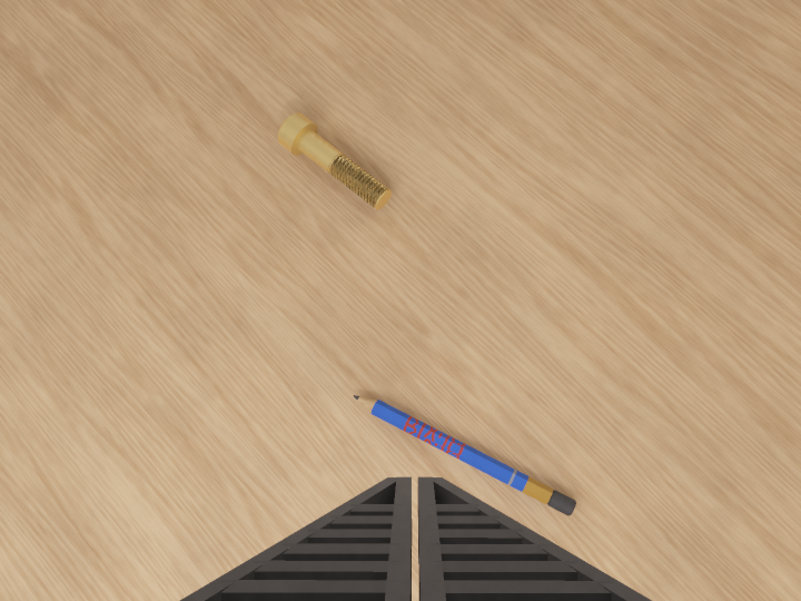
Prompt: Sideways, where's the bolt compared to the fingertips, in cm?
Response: left by 5.3 cm

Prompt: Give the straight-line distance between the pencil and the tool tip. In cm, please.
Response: 29.2 cm

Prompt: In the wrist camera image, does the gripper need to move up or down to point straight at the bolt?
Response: up

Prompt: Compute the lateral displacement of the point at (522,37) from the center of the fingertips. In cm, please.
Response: right by 7.3 cm

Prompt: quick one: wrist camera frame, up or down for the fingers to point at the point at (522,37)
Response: up

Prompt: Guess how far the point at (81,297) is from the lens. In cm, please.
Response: 46.7 cm

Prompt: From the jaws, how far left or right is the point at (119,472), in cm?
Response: left by 18.7 cm

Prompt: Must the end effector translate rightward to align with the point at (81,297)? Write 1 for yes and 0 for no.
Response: 0

